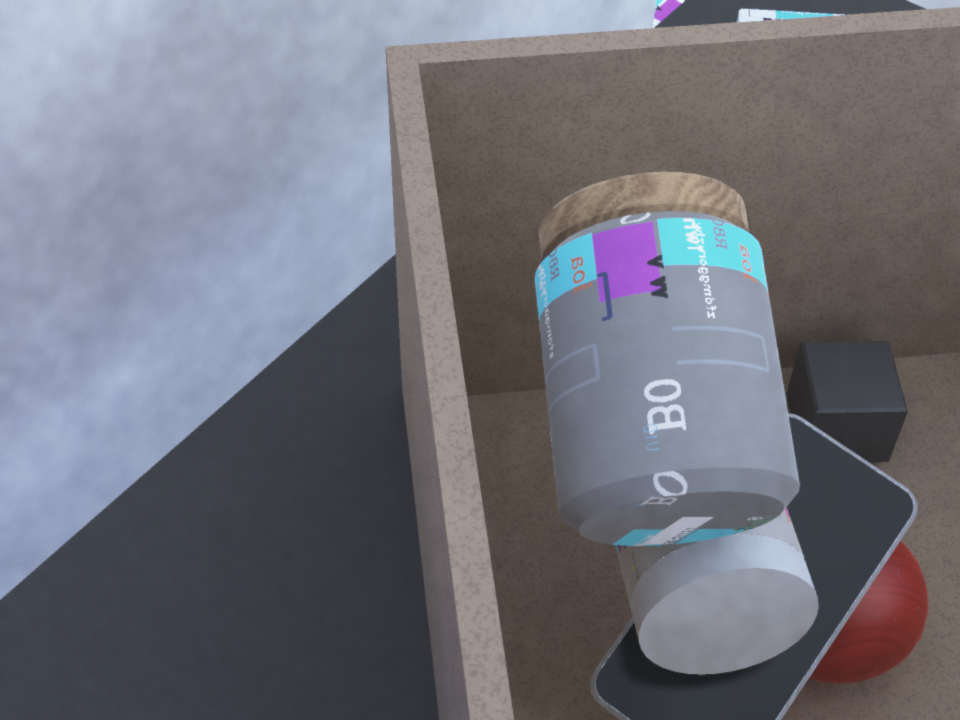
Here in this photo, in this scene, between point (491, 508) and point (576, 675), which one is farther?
point (491, 508)

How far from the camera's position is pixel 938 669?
0.664 m

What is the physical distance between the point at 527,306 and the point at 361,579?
15.1cm

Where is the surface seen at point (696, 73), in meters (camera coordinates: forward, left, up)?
(0.613, -0.089, 0.118)

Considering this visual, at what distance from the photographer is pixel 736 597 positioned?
0.530 meters

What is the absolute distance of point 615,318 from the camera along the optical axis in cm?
48.1

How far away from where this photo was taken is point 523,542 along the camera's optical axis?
705 mm

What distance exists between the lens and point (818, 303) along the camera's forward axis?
2.418 feet

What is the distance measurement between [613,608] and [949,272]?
23.6 centimetres

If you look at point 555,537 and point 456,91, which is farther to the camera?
point 555,537

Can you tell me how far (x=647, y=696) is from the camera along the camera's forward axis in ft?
1.943

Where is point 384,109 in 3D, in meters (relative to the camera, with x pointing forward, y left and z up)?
(0.899, 0.058, 0.151)

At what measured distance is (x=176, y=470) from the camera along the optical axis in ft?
2.404

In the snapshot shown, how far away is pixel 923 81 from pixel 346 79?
1.135 feet

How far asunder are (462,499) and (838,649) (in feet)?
0.758

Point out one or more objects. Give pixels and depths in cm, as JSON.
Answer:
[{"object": "cube", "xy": [850, 394], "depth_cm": 70.8}]

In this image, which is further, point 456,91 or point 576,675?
point 576,675

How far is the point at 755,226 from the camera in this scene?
2.258ft
